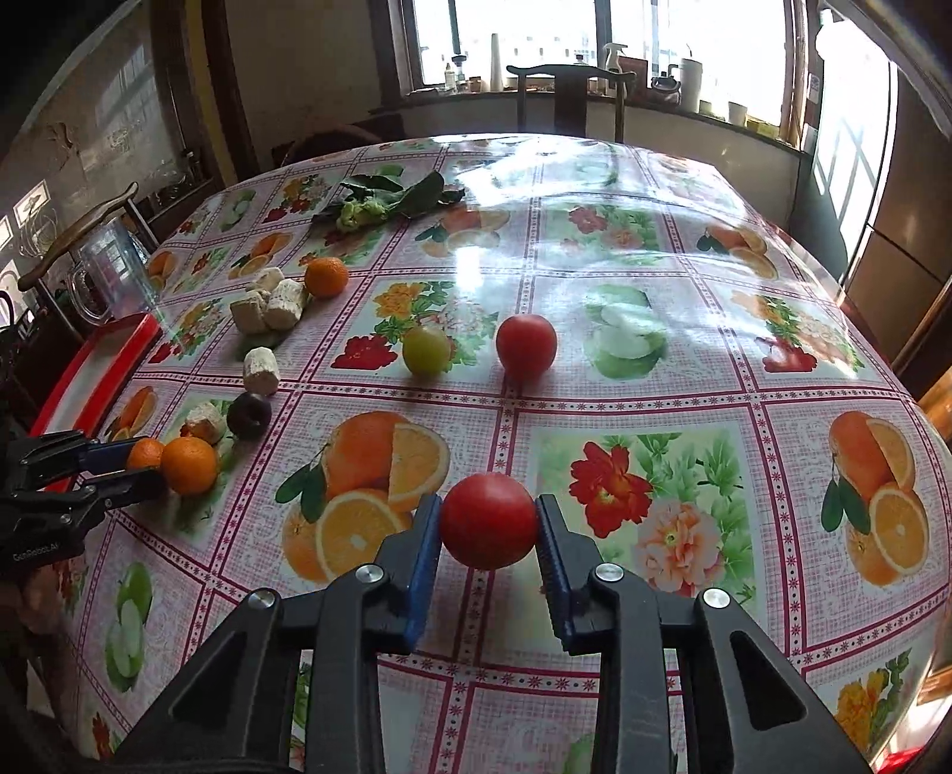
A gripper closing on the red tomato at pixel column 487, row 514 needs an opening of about 2.8 centimetres.
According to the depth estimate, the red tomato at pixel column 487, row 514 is 9.9 centimetres from the camera.
